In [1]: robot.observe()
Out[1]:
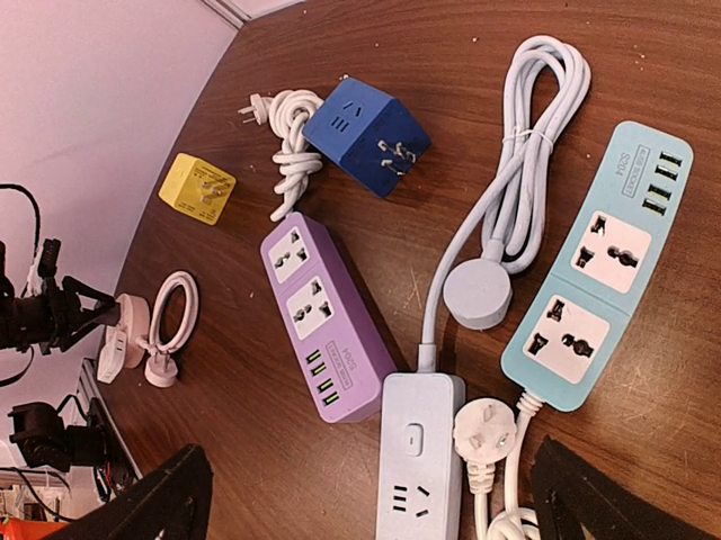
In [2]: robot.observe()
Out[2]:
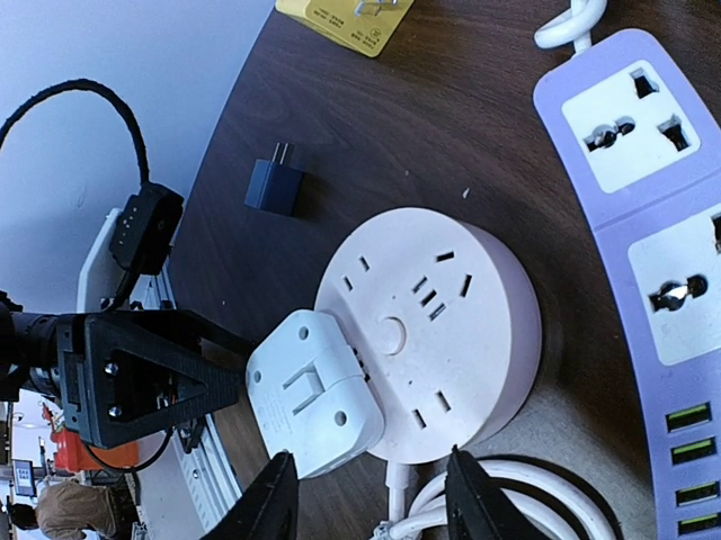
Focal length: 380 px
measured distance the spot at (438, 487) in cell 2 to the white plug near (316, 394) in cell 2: 6.6 centimetres
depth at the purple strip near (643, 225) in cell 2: 8.3 centimetres
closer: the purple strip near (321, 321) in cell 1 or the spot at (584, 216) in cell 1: The spot at (584, 216) in cell 1
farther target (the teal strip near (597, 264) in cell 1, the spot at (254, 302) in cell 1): The spot at (254, 302) in cell 1
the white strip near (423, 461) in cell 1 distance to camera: 18.8 centimetres
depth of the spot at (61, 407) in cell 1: 54.7 centimetres
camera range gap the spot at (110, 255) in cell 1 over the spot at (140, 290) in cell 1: 9.7 centimetres
